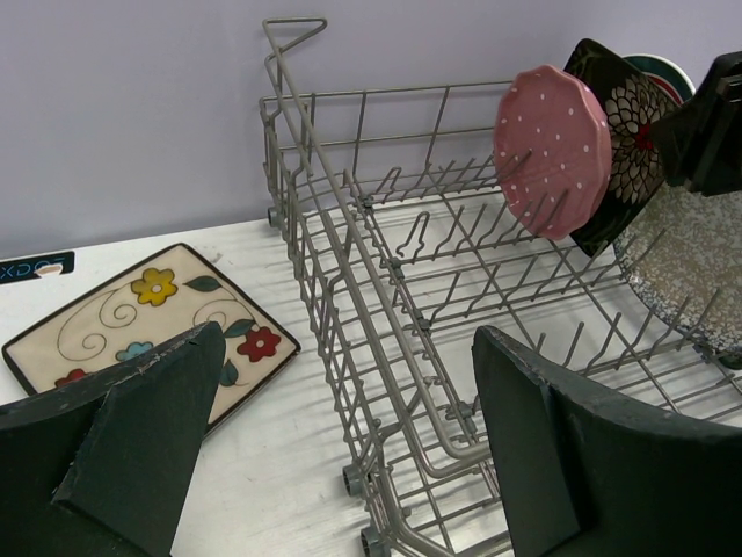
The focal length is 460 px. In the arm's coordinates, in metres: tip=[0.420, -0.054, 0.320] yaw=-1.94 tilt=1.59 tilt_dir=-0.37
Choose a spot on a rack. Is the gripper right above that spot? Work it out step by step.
Rack: at (348, 266)
Going straight down, the gripper lands at: (315, 539)
Error right in the picture ≈ 0.006 m
Error up in the picture ≈ 0.130 m
Picture right, in the arm's axes = (cos(yaw), sin(yaw)) = (cos(-1.94), sin(-1.94)) = (-0.361, -0.933)
Picture up, in the arm's axes = (-sin(yaw), cos(yaw)) = (0.933, -0.361)
Move = error right × picture right + error up × picture up = 0.006 × (-0.361, -0.933) + 0.130 × (0.933, -0.361) = (0.119, -0.053) m
New position = tip + move = (0.420, -0.054) + (0.119, -0.053) = (0.539, -0.107) m
Length of the move = √(0.119² + (-0.053)²) = 0.130 m
Lined up (within 0.02 m)? 0.130 ≥ 0.02, so no
